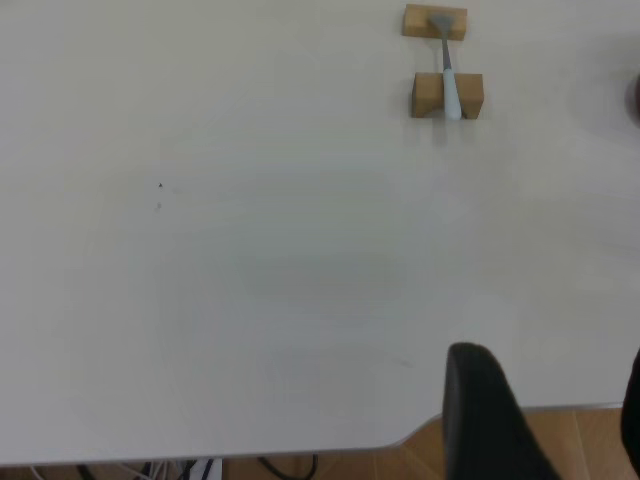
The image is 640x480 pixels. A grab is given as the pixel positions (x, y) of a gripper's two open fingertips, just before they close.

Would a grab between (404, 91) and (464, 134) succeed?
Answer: Yes

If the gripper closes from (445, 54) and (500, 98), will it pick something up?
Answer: No

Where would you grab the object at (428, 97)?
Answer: [[398, 101], [490, 120]]

